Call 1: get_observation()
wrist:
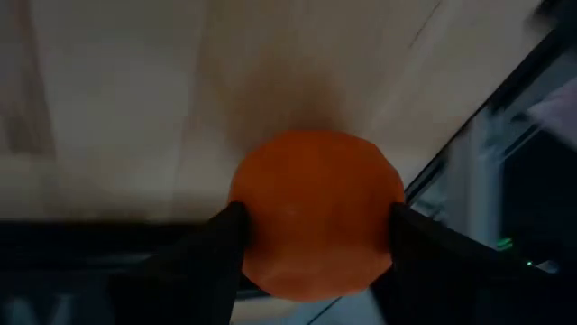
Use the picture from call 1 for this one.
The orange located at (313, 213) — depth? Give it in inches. 3.8 inches.
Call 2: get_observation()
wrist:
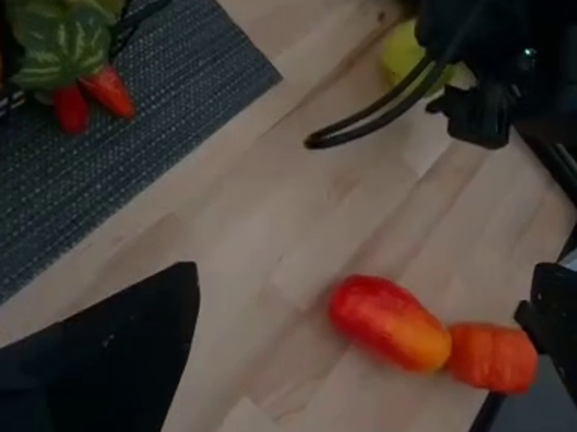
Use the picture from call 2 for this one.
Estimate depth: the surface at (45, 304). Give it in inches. 13.3 inches.
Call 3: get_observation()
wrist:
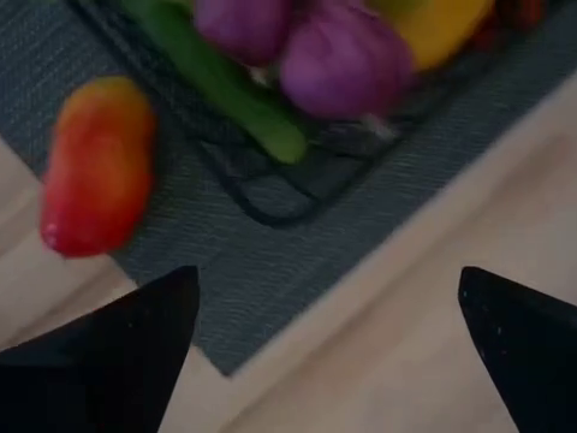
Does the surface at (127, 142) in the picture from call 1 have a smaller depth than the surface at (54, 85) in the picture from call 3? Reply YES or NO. YES.
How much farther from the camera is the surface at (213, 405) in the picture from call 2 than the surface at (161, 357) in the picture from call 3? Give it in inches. 11.3 inches.
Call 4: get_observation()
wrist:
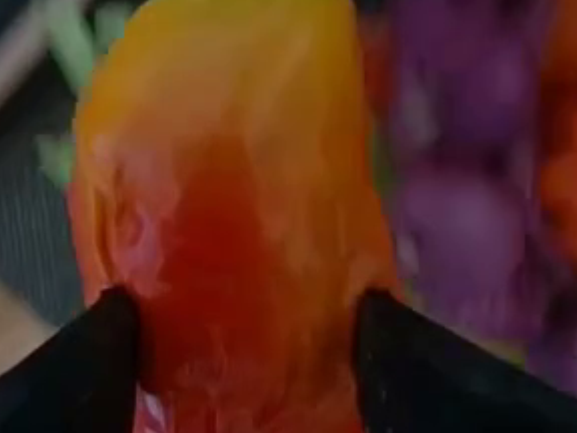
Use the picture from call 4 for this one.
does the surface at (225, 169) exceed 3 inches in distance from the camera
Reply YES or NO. YES.
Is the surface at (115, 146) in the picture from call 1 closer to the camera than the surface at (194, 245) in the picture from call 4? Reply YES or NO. NO.
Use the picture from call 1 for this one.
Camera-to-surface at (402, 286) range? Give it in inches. 3.5 inches.
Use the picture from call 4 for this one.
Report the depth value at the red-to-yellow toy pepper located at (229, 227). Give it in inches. 3.9 inches.
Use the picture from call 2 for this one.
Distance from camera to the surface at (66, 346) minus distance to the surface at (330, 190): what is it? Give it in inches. -14.9 inches.
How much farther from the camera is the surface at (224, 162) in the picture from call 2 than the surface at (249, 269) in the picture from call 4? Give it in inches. 12.2 inches.
